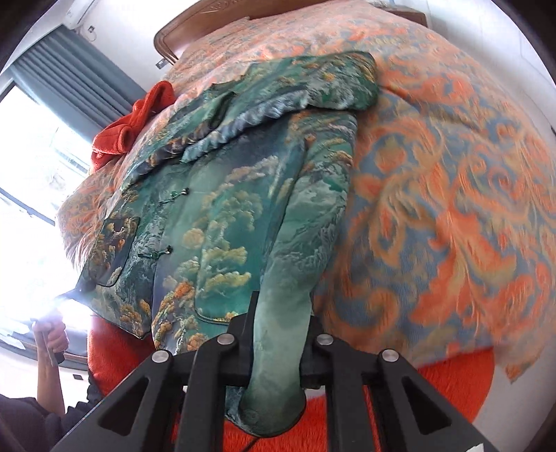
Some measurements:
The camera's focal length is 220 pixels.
Identify whichever of the spot at pixel (204, 369) and the red cloth near (135, 118) lies farther from the camera.

The red cloth near (135, 118), by depth.

Depth of the bed near (452, 195) from the viewer, in meters?

It's roughly 0.142 metres from the lens.

Say the depth of the spot at pixel (313, 125). In meters, please.

0.216 metres.

nearer the camera? the spot at pixel (425, 170) or the spot at pixel (252, 399)

Pretty sure it's the spot at pixel (252, 399).

